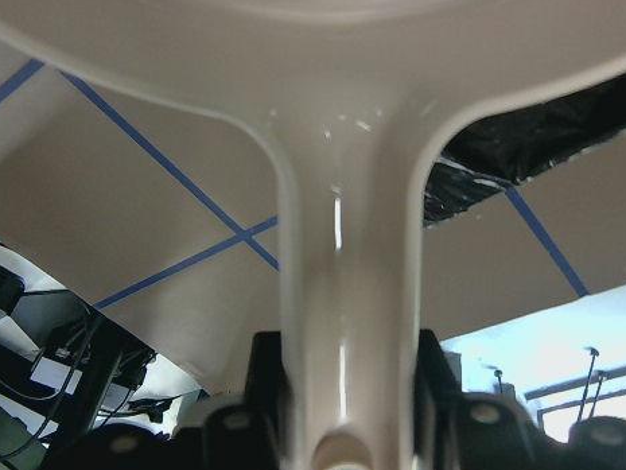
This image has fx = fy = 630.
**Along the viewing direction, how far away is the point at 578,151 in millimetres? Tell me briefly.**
From the viewpoint of this photo, the point at 578,151 is 390 mm away.

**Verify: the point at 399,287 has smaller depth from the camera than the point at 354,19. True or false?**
True.

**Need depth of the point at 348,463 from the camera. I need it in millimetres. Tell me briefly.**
From the viewpoint of this photo, the point at 348,463 is 142 mm away.

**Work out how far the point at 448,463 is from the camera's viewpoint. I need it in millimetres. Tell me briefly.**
In this image, the depth of the point at 448,463 is roughly 116 mm.

